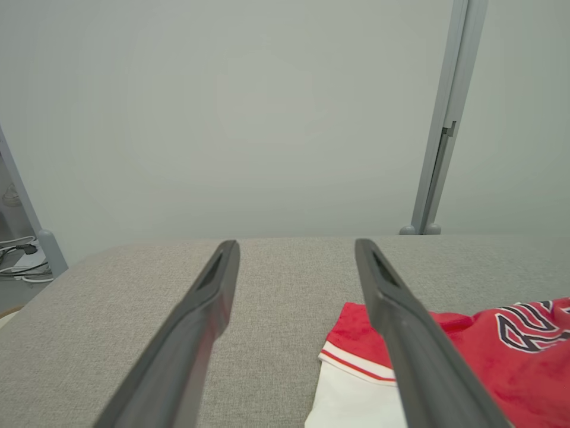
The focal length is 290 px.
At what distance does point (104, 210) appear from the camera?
75.4 cm

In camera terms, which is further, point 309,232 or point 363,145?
point 309,232

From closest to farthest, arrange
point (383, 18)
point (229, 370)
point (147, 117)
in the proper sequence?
point (229, 370)
point (383, 18)
point (147, 117)

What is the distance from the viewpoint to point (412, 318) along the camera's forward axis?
2.66 inches

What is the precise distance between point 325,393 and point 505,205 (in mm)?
762

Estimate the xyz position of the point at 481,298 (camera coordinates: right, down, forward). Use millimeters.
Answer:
(219, 94, 301)

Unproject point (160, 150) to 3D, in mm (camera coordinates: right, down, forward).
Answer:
(-283, -144, 685)

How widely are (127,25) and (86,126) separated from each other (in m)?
0.23

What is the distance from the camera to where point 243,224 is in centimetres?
76.1

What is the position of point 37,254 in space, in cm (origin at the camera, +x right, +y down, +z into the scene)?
(-92.7, 15.3, 111.2)

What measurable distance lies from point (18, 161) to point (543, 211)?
4.353 feet

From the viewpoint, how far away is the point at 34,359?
26.8 cm

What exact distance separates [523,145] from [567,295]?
0.50m

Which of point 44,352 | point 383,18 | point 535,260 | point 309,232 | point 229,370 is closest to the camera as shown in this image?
point 229,370

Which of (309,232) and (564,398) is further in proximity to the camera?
(309,232)

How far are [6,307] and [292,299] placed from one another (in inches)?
41.26

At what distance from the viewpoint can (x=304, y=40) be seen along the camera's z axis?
0.58 metres

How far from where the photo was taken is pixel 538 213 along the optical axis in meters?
0.72

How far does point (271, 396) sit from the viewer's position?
0.22m

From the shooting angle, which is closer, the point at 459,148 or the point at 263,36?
the point at 263,36

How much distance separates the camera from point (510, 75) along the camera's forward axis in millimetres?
593

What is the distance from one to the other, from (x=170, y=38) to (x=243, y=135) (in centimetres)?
22.8

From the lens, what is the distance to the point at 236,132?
0.66 metres
